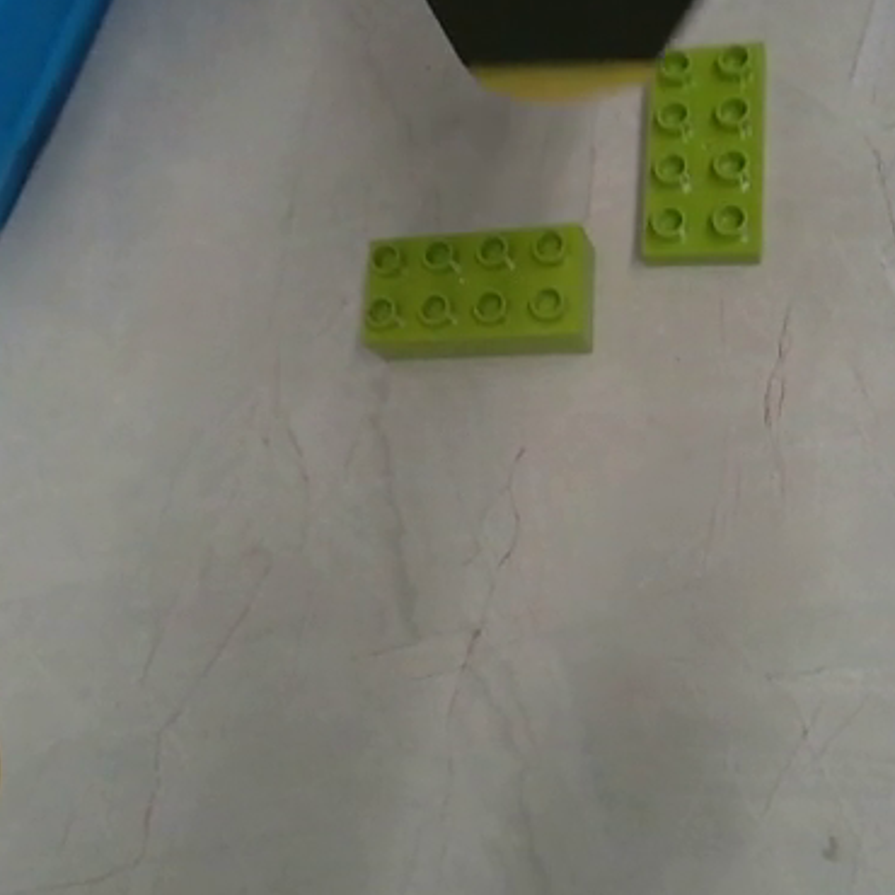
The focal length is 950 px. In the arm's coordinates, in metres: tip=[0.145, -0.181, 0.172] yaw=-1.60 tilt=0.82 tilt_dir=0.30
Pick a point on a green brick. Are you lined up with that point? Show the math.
Green brick: pixel (484, 293)
Where the gripper would land if lowered straight down: (671, 694)
Offset right in the image ≈ -0.039 m
Offset up in the image ≈ 0.104 m
Image right, in the arm's axes = (cos(yaw), sin(yaw)) = (cos(-1.60), sin(-1.60)) = (-0.029, -1.000)
Image up, in the arm's axes = (-sin(yaw), cos(yaw)) = (1.000, -0.029)
Move = offset right × image right + offset up × image up = -0.039 × (-0.029, -1.000) + 0.104 × (1.000, -0.029) = (0.105, 0.036) m
Goal = tip + move = (0.145, -0.181) + (0.105, 0.036) = (0.250, -0.145) m
Length of the move = √(0.105² + 0.036²) = 0.111 m
Lined up (within 0.02 m)? 0.111 ≥ 0.02, so no
